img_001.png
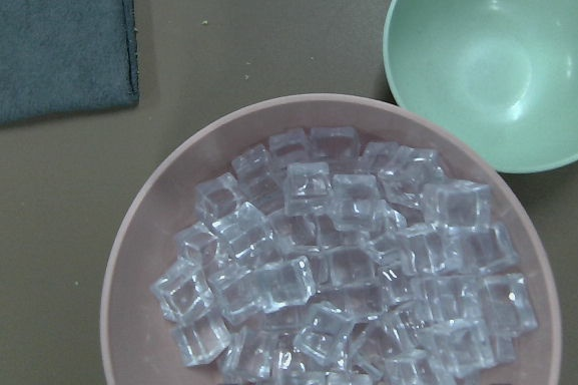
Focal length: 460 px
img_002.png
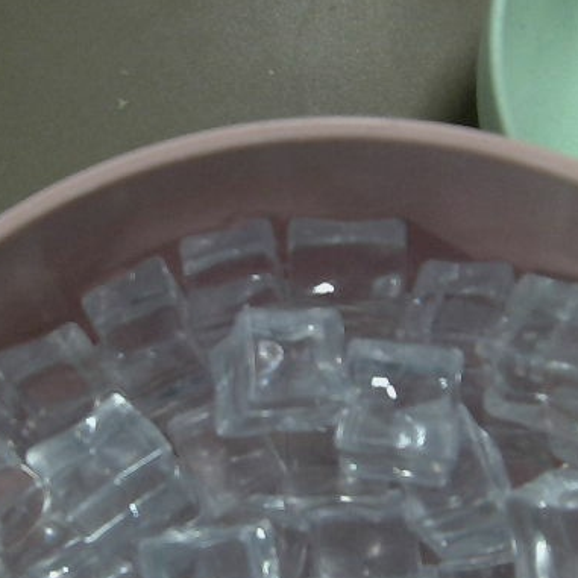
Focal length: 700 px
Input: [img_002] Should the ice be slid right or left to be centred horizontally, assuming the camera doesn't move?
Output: Left.
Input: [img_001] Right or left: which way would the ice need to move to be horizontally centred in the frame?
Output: Right.
